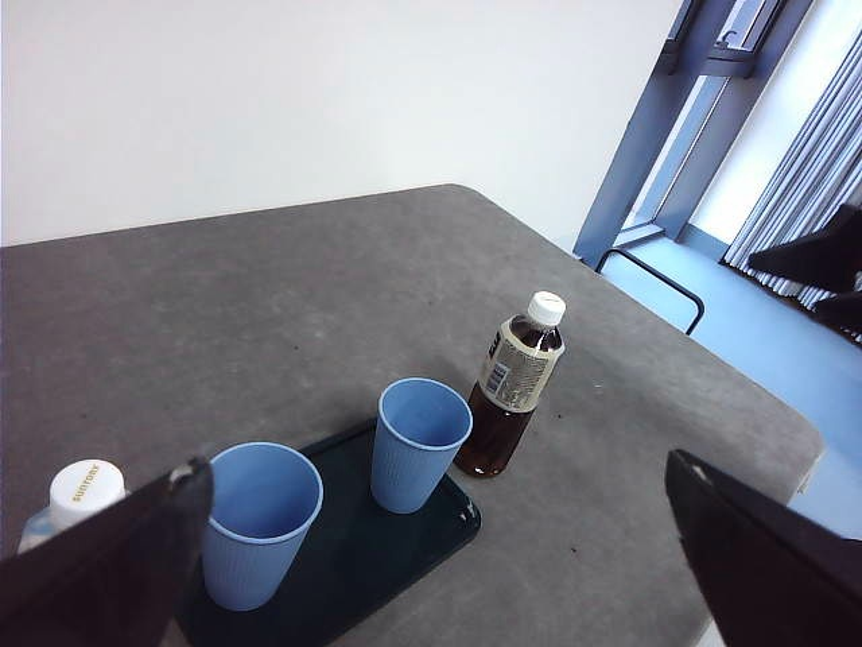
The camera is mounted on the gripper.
Before the grasp: does the dark tea bottle at pixel (525, 351) fit within a 1 inch grip aperture? (Y/N) N
I'd like the distance from the camera to the dark tea bottle at pixel (525, 351). Use inches. It's roughly 21.4 inches from the lens.
